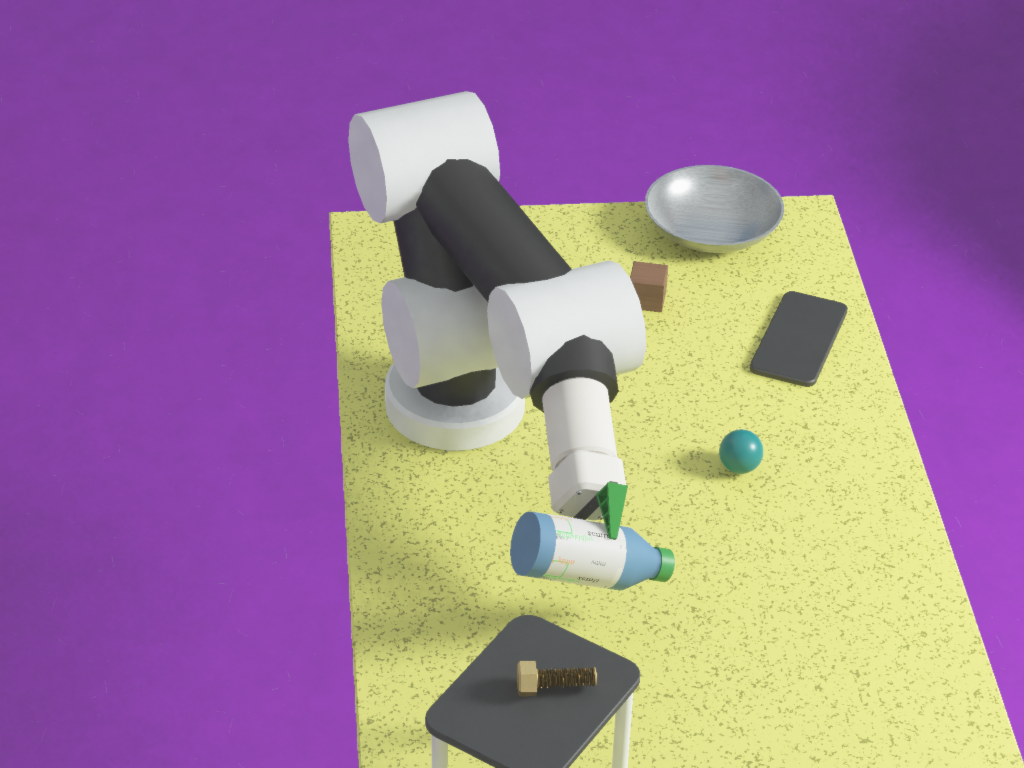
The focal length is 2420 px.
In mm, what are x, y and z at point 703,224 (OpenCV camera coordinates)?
(209, -174, 2632)

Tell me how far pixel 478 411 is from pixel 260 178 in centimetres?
187.2

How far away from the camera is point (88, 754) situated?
122.25 inches

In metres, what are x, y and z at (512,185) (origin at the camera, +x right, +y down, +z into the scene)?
(0.001, -0.339, 4.119)

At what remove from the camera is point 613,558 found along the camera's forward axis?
6.800ft

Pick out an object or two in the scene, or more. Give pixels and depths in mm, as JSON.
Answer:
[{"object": "bottle", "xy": [585, 553], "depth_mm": 2061}, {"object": "phone", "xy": [799, 338], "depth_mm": 2472}]

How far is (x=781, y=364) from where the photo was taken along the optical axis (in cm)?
243.9

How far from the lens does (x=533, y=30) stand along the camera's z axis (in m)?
4.515

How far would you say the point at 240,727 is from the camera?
3.147 meters

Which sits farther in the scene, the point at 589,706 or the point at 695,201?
the point at 695,201

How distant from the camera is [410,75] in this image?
4.384 metres

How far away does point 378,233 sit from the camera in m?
2.613

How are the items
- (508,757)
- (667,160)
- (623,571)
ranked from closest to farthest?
(508,757)
(623,571)
(667,160)

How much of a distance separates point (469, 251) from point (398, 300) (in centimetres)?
9.8

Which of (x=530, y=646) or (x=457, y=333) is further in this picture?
(x=457, y=333)

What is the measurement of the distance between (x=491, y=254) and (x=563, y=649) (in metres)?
0.429

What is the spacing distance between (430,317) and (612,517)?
0.988ft

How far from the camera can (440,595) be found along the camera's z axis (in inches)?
85.94
